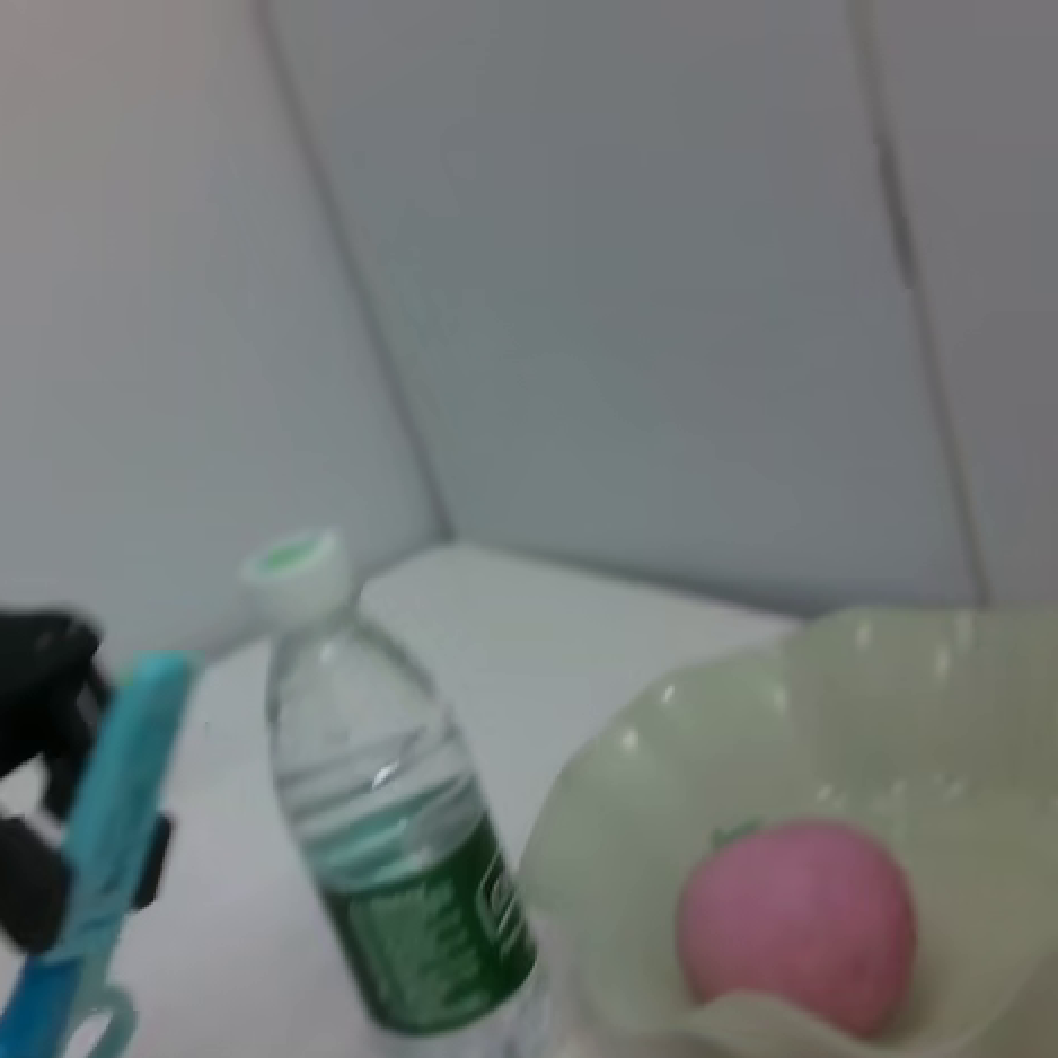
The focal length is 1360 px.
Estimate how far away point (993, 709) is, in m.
0.46
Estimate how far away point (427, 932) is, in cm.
40.2
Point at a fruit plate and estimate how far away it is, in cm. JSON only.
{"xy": [919, 727], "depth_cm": 47.8}
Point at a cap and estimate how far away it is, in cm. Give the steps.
Location: (296, 576)
Endpoints: (253, 599), (349, 558)
Size in pixels = √((349 - 253)² + (599 - 558)²) = 104 px
Physical size ≈ 3.0 cm
Distance from the camera = focal length · physical size / size in pixels = 1360 · 3.0 / 104 = 39.2 cm
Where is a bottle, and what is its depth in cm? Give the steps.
Location: (377, 783)
Endpoints: (300, 849), (476, 779)
Size in pixels = √((476 - 300)² + (849 - 779)²) = 189 px
Physical size ≈ 5.7 cm
Distance from the camera = focal length · physical size / size in pixels = 1360 · 5.7 / 189 = 41.0 cm
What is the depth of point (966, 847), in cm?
44.8
